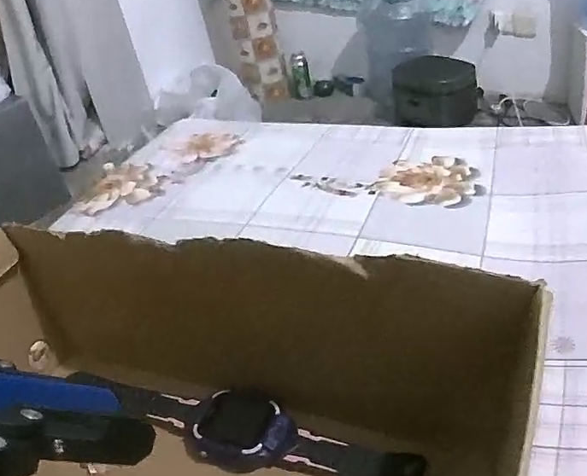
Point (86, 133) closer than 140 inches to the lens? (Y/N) Y.
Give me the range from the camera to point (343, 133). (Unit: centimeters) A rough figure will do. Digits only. 62
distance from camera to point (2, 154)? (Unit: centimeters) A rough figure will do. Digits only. 147
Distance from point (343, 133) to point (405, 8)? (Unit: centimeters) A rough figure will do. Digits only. 144
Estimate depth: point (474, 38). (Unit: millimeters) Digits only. 1859
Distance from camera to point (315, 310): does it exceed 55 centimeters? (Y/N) N.
